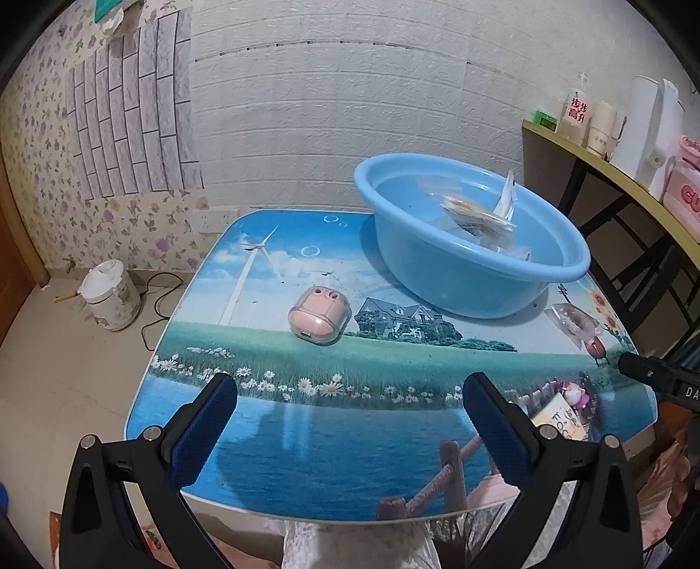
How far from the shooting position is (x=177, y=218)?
2.496 feet

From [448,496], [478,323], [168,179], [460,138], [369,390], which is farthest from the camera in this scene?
[168,179]

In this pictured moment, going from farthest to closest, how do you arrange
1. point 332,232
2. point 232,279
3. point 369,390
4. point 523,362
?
point 332,232 → point 232,279 → point 523,362 → point 369,390

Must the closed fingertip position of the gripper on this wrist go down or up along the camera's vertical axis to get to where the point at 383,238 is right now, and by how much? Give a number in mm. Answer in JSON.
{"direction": "up", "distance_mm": 89}

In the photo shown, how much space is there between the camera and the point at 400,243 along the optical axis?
8.47 inches

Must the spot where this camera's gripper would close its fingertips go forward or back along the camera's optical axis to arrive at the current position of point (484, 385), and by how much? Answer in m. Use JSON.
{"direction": "back", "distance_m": 0.040}

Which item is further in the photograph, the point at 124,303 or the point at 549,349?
the point at 124,303

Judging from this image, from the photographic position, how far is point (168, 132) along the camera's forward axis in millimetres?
544

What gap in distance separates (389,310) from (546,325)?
0.18 meters

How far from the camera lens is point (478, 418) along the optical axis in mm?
89

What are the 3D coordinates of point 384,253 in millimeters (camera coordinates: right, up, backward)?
(34, 42, -256)

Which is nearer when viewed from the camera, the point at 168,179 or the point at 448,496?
the point at 448,496

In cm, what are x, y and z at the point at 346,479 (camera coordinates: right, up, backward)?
(-0.2, -11.1, -13.7)

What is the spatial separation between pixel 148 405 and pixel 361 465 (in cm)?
16.4

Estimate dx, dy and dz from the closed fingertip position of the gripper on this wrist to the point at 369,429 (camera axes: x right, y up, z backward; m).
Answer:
(0.013, -0.053, -0.032)

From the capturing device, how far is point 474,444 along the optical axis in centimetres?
15.3

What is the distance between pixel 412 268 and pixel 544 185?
742 mm

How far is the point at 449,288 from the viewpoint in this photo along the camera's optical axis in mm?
209

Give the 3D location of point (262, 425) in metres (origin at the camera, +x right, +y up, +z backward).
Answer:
(-0.058, -0.086, -0.159)

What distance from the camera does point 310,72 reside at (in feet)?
1.53

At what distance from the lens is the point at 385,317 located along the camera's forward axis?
0.24 meters

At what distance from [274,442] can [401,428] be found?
0.09m

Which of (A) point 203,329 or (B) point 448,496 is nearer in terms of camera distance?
(B) point 448,496

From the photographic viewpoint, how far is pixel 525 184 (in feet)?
2.06

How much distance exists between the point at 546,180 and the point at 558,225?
1.884 feet

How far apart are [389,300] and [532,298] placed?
0.14 metres

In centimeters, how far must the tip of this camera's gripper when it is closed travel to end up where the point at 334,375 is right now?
6.6
